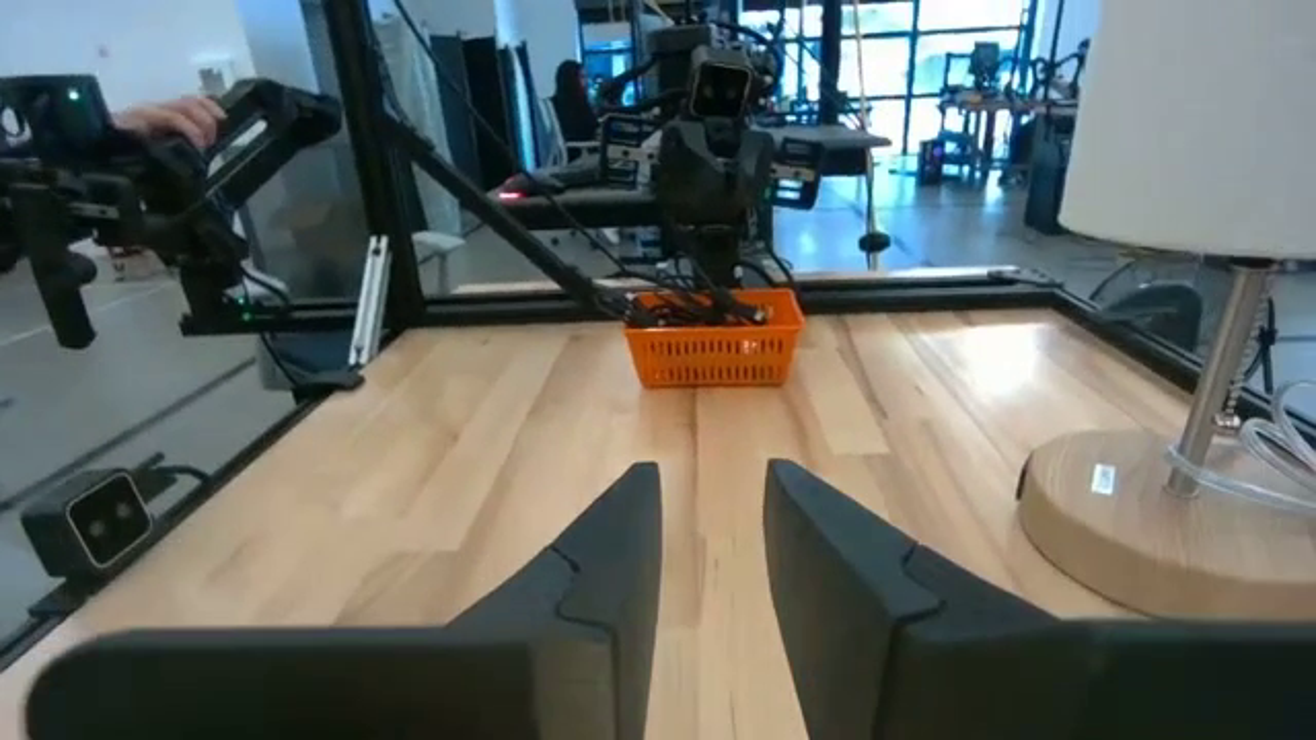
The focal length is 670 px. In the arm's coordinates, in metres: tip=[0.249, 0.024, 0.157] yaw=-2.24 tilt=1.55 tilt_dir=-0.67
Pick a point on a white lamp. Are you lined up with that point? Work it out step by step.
White lamp: pixel (1195, 153)
Going straight down, the gripper lands: below the picture
Offset right in the picture ≈ 0.194 m
Offset up in the picture ≈ 0.165 m
Picture right, in the arm's axes = (cos(yaw), sin(yaw)) = (cos(-2.24), sin(-2.24)) = (-0.620, -0.784)
Picture up, in the arm's axes = (-sin(yaw), cos(yaw)) = (0.784, -0.620)
Move = offset right × picture right + offset up × picture up = 0.194 × (-0.620, -0.784) + 0.165 × (0.784, -0.620) = (0.009, -0.254) m
Goal = tip + move = (0.249, 0.024) + (0.009, -0.254) = (0.258, -0.230) m
Length of the move = √(0.009² + (-0.254)²) = 0.254 m
Lined up (within 0.02 m)? 0.254 ≥ 0.02, so no
